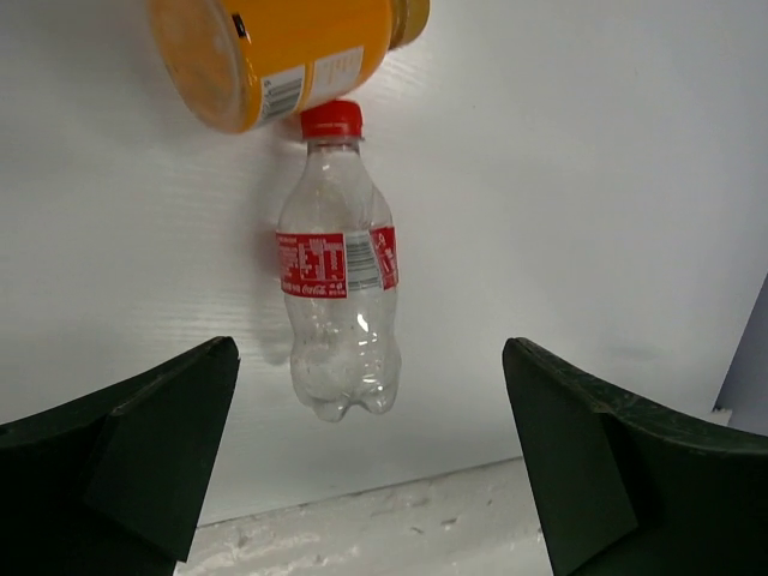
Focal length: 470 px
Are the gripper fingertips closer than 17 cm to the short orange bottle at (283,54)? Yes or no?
Yes

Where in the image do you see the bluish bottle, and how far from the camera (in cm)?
I can't see the bluish bottle here.

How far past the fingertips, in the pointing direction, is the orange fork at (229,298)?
This photo doesn't show any orange fork.

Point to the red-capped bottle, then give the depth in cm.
(337,315), 22.5 cm

